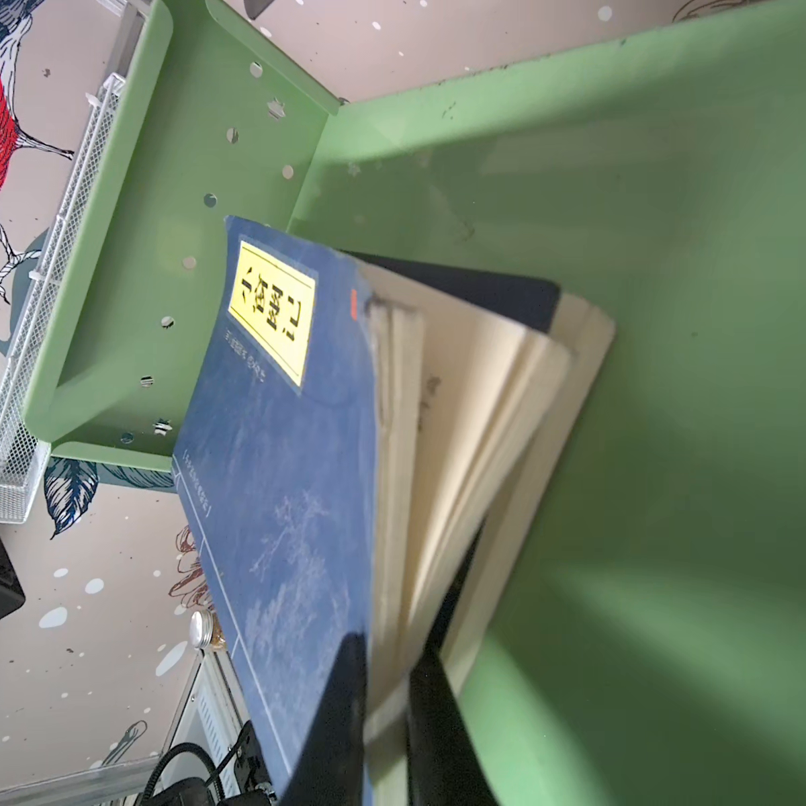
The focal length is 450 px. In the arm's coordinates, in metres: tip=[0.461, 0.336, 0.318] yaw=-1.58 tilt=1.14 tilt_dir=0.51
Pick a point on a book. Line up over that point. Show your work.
Book: at (302, 488)
Where the gripper would land: (457, 650)
Gap right in the image ≈ -0.030 m
Gap up in the image ≈ 0.039 m
Image right, in the arm's axes = (cos(yaw), sin(yaw)) = (cos(-1.58), sin(-1.58)) = (-0.009, -1.000)
Image up, in the arm's axes = (-sin(yaw), cos(yaw)) = (1.000, -0.009)
Move = gap right × image right + gap up × image up = -0.030 × (-0.009, -1.000) + 0.039 × (1.000, -0.009) = (0.039, 0.030) m
New position = tip + move = (0.461, 0.336) + (0.039, 0.030) = (0.500, 0.366) m
Distance to move = √(0.039² + 0.030²) = 0.049 m
Already lined up (within 0.02 m)? 0.049 ≥ 0.02, so no
